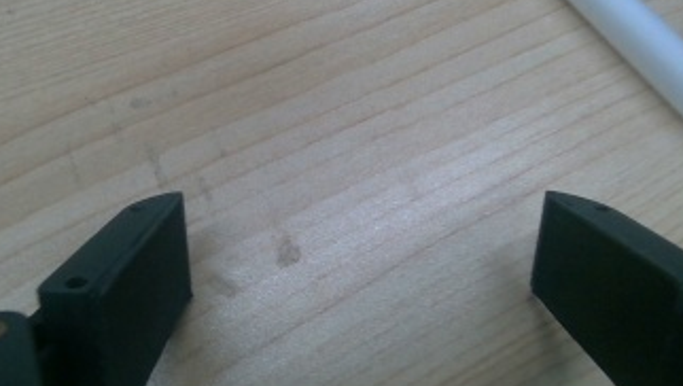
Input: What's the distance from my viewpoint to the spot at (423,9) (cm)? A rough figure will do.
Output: 14 cm.
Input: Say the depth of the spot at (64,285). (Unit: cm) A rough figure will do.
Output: 6 cm.
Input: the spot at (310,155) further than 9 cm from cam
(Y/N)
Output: Y.
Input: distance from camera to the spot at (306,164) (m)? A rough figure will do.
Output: 0.12 m.
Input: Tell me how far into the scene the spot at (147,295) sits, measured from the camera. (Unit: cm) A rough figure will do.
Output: 7 cm.
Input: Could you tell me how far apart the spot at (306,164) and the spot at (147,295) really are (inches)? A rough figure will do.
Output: 2 in.
